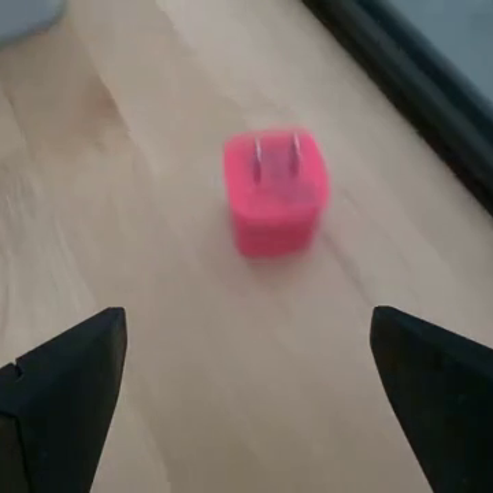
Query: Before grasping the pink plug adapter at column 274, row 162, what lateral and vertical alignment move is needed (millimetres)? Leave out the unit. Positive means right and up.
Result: 14, 30
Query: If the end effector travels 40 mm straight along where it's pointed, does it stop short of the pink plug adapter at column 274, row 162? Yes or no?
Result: Yes
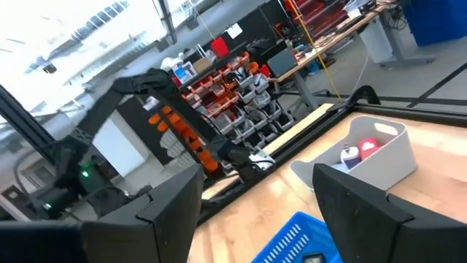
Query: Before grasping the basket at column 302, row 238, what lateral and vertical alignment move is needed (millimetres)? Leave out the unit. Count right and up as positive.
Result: 106, -257
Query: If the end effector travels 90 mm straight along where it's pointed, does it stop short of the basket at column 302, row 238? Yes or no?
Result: Yes
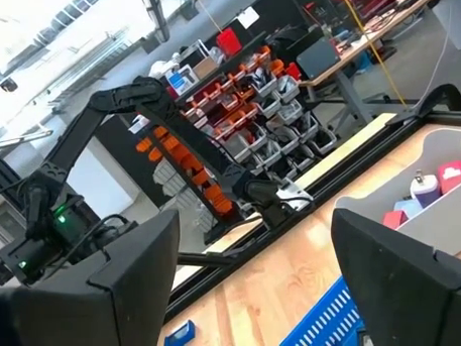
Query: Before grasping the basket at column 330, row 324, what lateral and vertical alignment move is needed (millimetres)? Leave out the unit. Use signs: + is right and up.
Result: 117, -255
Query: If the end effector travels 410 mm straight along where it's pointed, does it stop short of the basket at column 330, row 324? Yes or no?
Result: No
